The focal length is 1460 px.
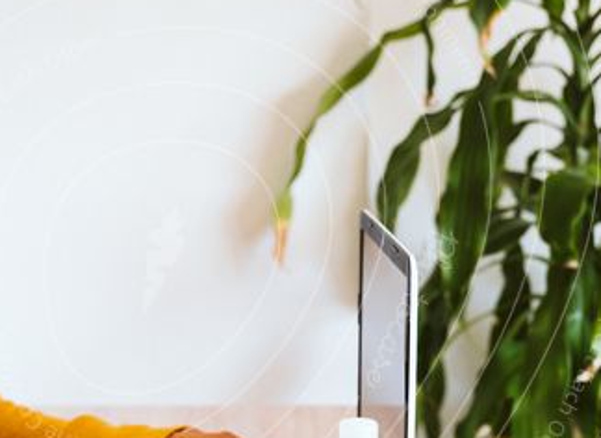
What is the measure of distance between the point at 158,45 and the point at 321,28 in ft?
0.63

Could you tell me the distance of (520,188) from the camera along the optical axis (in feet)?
5.43

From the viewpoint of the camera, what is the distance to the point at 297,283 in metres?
1.78

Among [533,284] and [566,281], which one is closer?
[566,281]

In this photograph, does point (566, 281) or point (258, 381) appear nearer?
point (566, 281)

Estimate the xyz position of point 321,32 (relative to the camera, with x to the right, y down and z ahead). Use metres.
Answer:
(0.02, -0.22, 1.74)

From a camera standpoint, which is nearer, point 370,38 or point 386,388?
point 386,388

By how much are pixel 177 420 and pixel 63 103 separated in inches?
17.6

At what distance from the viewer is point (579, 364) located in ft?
5.06

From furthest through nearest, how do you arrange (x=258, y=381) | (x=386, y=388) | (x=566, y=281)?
(x=258, y=381) > (x=566, y=281) > (x=386, y=388)

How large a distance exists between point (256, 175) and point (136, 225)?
0.52 ft

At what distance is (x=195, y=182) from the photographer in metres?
1.76

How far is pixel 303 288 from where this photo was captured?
1783 millimetres

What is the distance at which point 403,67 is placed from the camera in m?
1.75

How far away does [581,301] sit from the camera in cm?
152

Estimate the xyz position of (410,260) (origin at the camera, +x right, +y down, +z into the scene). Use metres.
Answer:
(0.07, 0.03, 0.95)

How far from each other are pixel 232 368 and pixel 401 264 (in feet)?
2.73

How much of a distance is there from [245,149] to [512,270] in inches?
13.7

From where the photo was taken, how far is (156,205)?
1762mm

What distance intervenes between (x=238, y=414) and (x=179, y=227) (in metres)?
0.33

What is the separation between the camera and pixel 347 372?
1.80 m

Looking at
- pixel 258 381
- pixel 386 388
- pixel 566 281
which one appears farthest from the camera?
pixel 258 381

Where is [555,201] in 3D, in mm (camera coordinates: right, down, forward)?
(251, -16, 1479)
